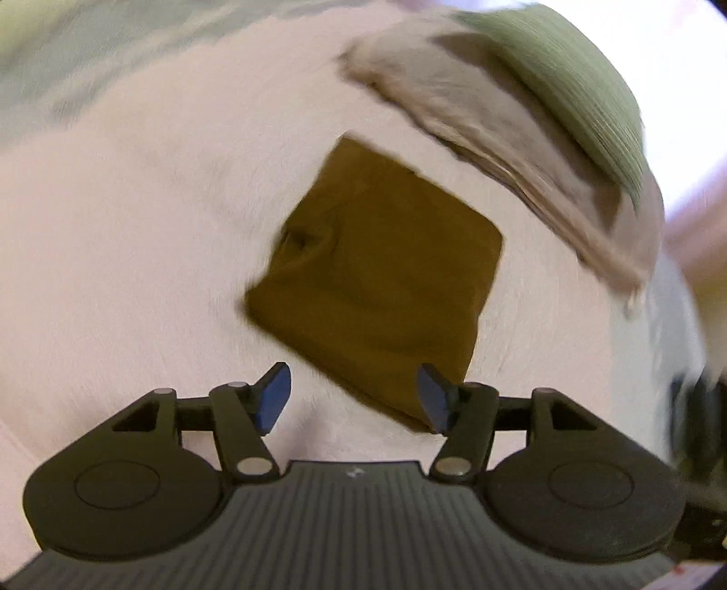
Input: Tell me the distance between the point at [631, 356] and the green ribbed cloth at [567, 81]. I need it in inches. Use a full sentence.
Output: As the crow flies, the point at [631, 356] to the green ribbed cloth at [567, 81] is 18.8 inches.
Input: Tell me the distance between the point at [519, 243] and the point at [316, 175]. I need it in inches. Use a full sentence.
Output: As the crow flies, the point at [519, 243] to the point at [316, 175] is 11.3 inches.
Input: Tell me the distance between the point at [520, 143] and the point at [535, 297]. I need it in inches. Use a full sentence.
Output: As the crow flies, the point at [520, 143] to the point at [535, 297] is 10.7 inches.
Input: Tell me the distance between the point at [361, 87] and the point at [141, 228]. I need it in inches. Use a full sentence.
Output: As the crow flies, the point at [361, 87] to the point at [141, 228] is 16.2 inches.
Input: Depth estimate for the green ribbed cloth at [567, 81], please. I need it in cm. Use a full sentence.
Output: The range from the camera to the green ribbed cloth at [567, 81] is 38.6 centimeters.
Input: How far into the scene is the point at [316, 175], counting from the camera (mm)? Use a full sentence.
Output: From the lens, the point at [316, 175] is about 341 millimeters away.
